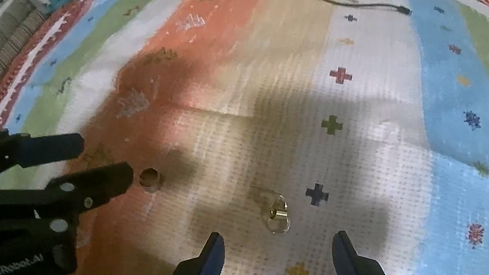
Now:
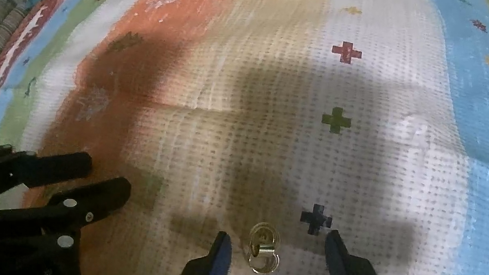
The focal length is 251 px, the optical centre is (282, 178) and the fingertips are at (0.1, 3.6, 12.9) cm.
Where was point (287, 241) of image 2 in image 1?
[296, 210]
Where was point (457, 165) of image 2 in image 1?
[423, 156]
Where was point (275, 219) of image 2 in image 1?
[287, 194]
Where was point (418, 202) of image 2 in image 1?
[393, 183]
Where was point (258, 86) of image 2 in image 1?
[275, 99]
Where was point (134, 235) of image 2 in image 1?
[173, 207]
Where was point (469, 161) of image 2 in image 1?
[433, 154]
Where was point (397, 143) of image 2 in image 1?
[377, 141]
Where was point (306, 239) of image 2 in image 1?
[310, 208]
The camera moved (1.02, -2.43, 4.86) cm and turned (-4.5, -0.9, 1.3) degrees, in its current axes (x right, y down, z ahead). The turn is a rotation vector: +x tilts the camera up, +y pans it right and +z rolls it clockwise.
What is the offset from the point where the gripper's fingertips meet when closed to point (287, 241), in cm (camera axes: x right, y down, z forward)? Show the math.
Match in image 1: (296, 210)
Lens distortion: small
With the camera's turn undone = (296, 210) rotated by (4.5, 0.9, -1.3) degrees = (300, 190)
Shift in y = 190 - 241 = -51 px
Pixels from centre = 190 - 178 = 12 px
Depth = (focal length * move down - pixels from centre * move ahead) / shift = (251 * (-2.43) - 12 * 4.86) / (-51) = (-609.93 - 58.32) / (-51) = -668.25 / (-51) = 13.1 cm
Right of the camera = (x - centre x) * depth / focal length = (287 - 282) * 13.1 / 251 = 0.3 cm
Down from the camera = (y - centre y) * depth / focal length = (241 - 178) * 13.1 / 251 = 3.3 cm
Offset = (right, down, depth) - fingertips = (0.3, 3.3, 13.1) - (0.1, 3.6, 12.9) = (0.2, -0.3, 0.2) cm
Between the fingers? yes
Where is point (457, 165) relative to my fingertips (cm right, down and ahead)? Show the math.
Match in image 1: (423, 156)
Lens distortion: significant, but it mostly cancels in the depth
With the camera's turn undone = (423, 156) rotated by (4.5, 0.9, -1.3) degrees = (429, 132)
Shift in y = 132 - 165 = -33 px
Pixels from centre = 132 - 178 = -46 px
Depth = (focal length * move down - pixels from centre * move ahead) / shift = (251 * (-2.43) - (-46) * 4.86) / (-33) = (-609.93 - (-223.56)) / (-33) = -386.37 / (-33) = 11.7 cm
Right of the camera: about 10.0 cm
Down from the camera: about -0.8 cm
Offset = (right, down, depth) - fingertips = (10.0, -0.8, 11.7) - (0.1, 3.6, 12.9) = (9.9, -4.4, -1.2) cm
Between the fingers? no
